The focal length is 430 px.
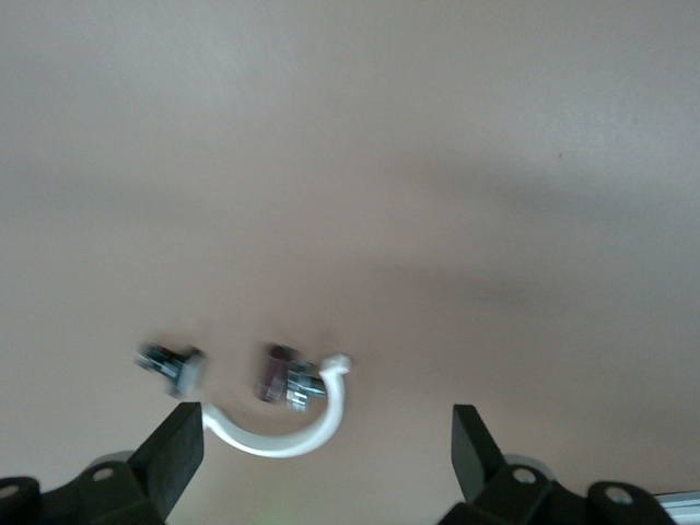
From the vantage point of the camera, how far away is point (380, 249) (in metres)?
0.440

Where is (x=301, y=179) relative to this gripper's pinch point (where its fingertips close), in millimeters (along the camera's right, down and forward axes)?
(-40, -147, 250)

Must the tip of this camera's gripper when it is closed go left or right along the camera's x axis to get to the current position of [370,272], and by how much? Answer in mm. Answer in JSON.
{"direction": "right", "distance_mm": 28}

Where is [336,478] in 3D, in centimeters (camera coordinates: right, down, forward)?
(-2.2, 27.6, 55.1)

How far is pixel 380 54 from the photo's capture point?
0.374 m

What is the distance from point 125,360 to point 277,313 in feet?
0.625

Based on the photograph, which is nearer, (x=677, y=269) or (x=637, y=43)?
(x=637, y=43)

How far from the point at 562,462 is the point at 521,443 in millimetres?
66

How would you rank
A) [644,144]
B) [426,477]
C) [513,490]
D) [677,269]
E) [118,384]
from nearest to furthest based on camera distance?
[513,490], [644,144], [677,269], [118,384], [426,477]

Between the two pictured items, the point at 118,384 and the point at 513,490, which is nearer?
the point at 513,490

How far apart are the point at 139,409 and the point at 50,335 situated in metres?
0.132

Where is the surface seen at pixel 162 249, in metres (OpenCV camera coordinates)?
(-0.199, -0.018, 0.439)

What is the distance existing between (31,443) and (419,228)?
550mm

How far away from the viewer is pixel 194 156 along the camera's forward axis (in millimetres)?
406

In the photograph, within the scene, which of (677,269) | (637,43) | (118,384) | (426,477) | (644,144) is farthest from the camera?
(426,477)

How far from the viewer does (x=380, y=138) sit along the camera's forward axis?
1.312 feet

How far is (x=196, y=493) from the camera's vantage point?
56.0 cm

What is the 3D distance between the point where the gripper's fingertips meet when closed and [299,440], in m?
0.387

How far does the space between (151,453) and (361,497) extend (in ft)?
1.699

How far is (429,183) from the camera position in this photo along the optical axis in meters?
0.415

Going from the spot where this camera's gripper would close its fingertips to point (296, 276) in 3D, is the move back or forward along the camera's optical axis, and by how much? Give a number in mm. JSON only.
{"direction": "forward", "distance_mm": 286}

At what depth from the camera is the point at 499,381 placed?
49.7 cm

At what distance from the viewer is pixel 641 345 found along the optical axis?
48.0cm

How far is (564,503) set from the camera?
102 millimetres

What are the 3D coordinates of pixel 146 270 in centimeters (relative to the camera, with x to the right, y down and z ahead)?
(-22.0, 0.4, 44.7)

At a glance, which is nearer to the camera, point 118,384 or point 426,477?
point 118,384

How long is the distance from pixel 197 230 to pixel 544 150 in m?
0.351
